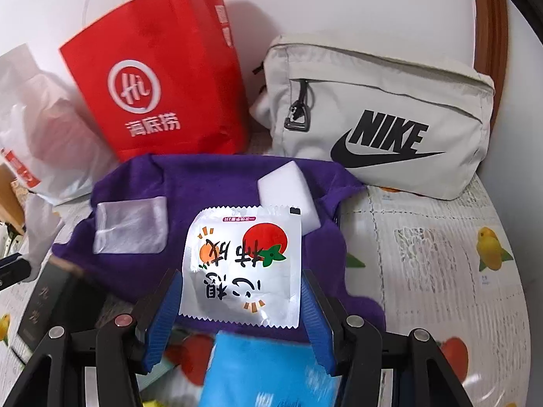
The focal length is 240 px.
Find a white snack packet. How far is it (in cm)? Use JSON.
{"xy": [250, 282], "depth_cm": 11.1}
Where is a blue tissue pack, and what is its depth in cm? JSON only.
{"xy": [268, 398], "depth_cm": 11.3}
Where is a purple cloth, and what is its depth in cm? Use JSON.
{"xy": [194, 182], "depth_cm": 34.1}
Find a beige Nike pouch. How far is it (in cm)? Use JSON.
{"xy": [403, 118], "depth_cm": 20.2}
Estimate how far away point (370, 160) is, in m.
0.243
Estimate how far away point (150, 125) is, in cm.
31.6
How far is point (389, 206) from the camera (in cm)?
25.1
